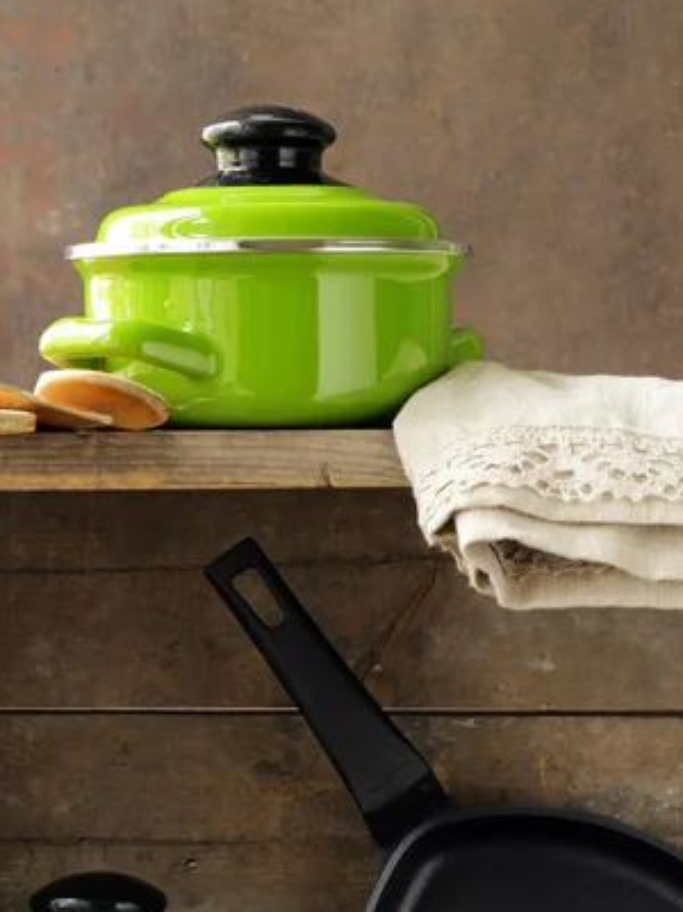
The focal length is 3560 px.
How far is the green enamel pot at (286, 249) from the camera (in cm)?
150.2
